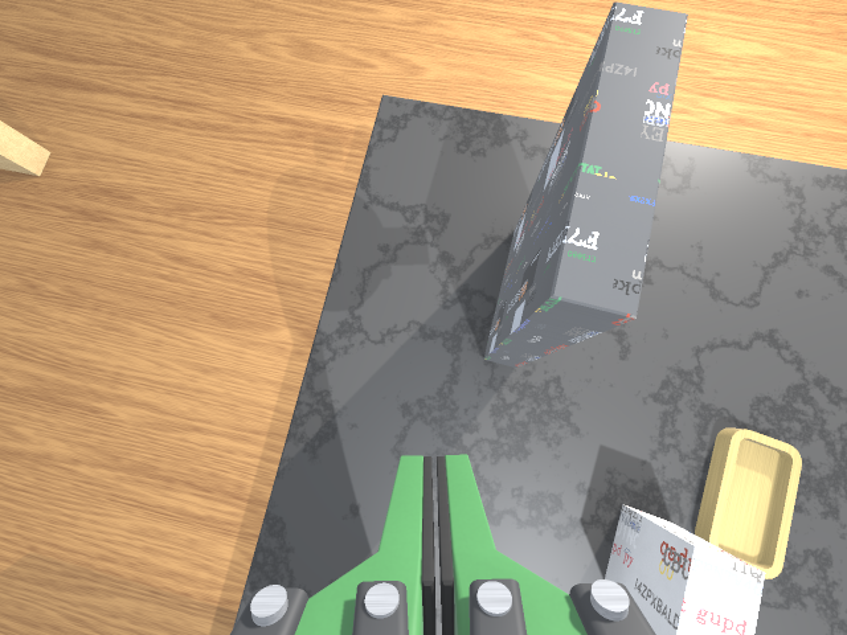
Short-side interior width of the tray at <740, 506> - 0.04 meters
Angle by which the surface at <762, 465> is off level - 0 deg
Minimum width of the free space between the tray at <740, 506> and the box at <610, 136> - 0.16 meters
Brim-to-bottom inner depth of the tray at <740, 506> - 0.01 meters
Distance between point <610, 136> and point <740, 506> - 0.30 meters
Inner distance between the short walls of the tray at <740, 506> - 0.08 meters
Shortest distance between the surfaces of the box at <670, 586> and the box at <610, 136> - 0.13 meters
